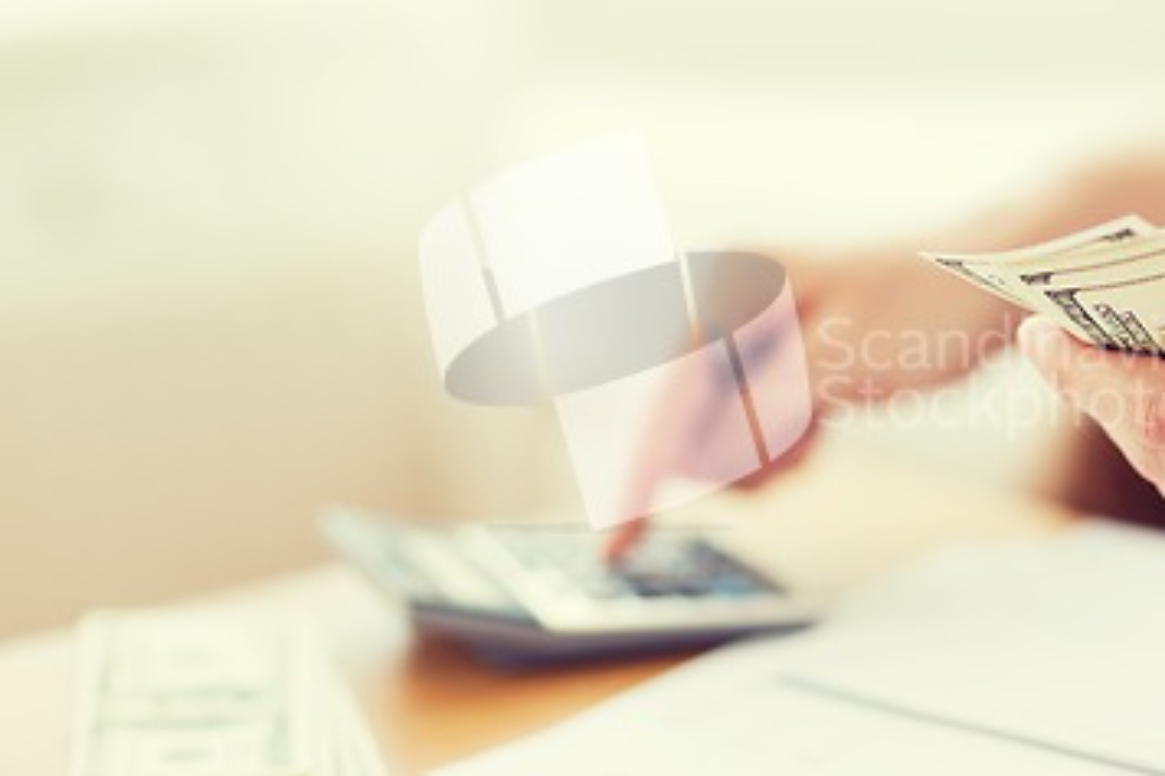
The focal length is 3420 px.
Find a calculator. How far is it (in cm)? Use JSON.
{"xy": [561, 587], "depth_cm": 114.1}
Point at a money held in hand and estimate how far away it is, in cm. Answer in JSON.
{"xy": [1163, 286], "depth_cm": 90.1}
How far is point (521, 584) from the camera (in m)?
1.15
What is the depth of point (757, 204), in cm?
166.0
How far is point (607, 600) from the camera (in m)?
1.13
